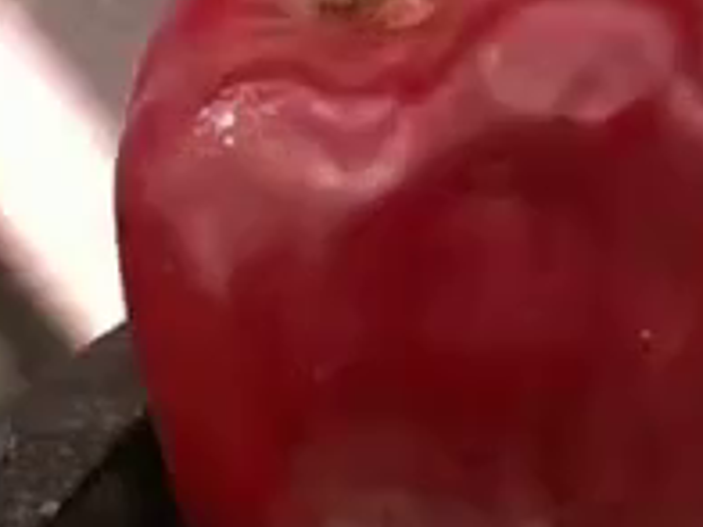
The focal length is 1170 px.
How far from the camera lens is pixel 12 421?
76mm

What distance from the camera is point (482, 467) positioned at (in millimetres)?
70

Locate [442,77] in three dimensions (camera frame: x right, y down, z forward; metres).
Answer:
(0.005, -0.011, 0.068)

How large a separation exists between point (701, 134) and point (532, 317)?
0.56 inches

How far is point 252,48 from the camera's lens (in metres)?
0.08

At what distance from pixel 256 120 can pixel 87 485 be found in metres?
0.02

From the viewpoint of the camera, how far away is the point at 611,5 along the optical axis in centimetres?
6.7

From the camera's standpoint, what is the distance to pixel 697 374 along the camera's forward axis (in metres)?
0.07

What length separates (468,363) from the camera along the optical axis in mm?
68

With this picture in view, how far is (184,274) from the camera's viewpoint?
74 mm

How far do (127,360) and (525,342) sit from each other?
0.03 m

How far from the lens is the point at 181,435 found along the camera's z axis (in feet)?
0.26

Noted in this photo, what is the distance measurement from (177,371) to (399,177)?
0.02 metres

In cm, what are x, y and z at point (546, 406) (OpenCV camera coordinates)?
(1.2, 0.8, 6.8)

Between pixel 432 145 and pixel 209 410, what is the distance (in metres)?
0.02

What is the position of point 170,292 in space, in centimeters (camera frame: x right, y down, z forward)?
(-1.1, 0.2, 7.5)

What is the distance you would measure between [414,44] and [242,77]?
12mm

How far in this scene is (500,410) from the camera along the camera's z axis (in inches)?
2.70
